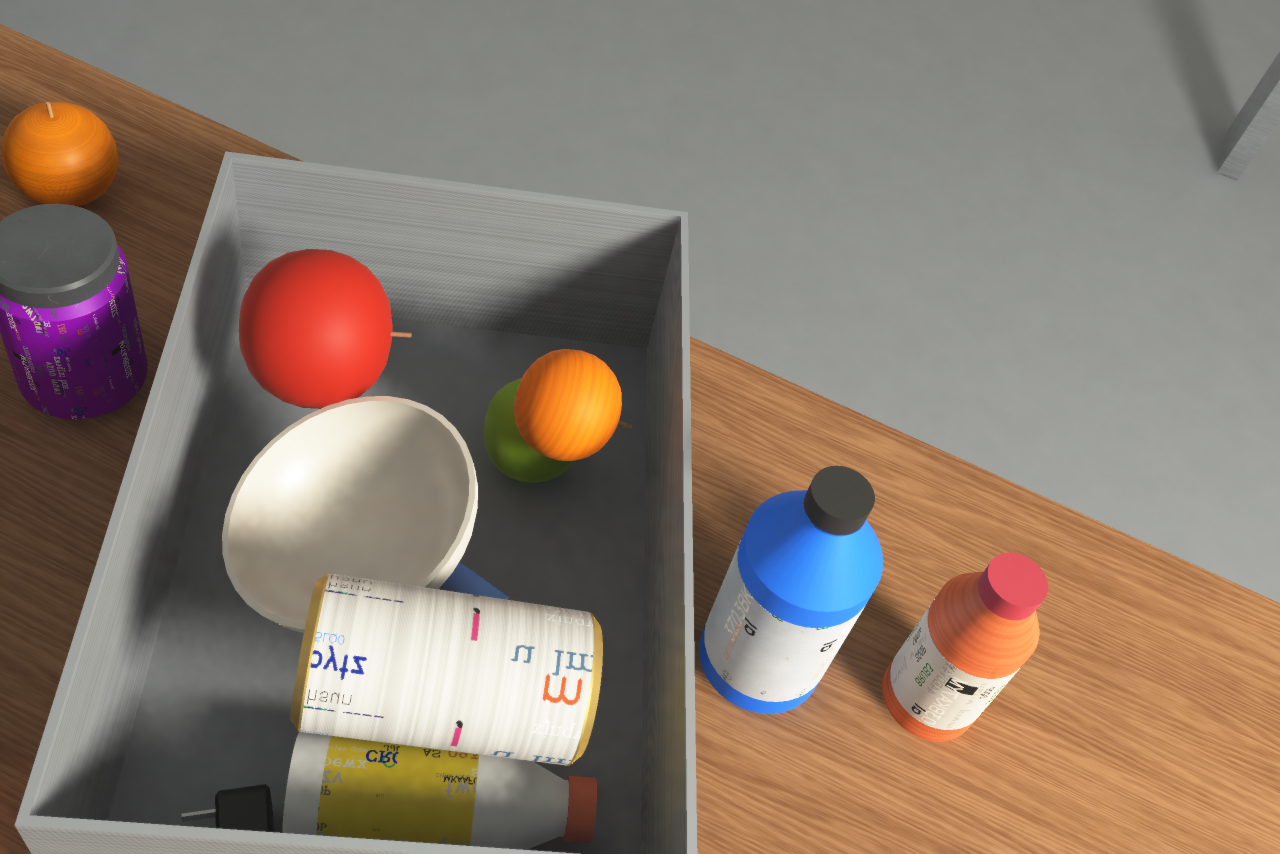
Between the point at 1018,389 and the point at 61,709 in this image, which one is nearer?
the point at 61,709

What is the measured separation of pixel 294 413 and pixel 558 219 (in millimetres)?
192

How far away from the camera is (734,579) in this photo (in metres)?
0.643

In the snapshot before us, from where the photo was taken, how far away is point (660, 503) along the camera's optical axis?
2.300ft

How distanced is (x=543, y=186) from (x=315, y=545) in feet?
5.218

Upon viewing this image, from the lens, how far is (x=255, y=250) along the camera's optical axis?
77.2 cm

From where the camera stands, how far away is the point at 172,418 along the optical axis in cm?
64.5

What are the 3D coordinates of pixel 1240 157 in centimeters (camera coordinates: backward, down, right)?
(-246.2, -51.1, 113.8)

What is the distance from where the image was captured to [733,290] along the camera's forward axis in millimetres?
2099

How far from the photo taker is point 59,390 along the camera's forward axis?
0.710 meters

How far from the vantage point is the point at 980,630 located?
0.630m

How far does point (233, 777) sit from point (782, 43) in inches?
85.20

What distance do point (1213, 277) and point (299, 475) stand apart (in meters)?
2.064

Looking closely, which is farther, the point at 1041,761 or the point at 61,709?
the point at 1041,761

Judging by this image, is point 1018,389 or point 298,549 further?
point 1018,389

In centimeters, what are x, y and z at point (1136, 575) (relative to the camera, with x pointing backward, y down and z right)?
(-79.5, 9.1, 30.4)

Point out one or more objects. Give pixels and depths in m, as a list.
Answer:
- bottle (792, 592): 0.608 m

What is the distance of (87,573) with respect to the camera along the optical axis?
68.2cm
